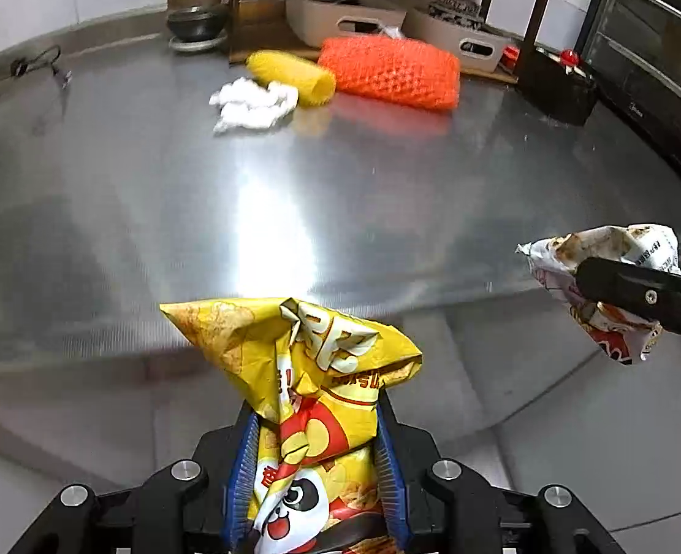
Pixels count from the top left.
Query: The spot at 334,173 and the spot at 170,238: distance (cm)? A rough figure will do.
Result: about 12 cm
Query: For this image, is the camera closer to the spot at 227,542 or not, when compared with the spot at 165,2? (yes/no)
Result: yes
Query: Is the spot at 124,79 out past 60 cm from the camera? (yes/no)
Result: no
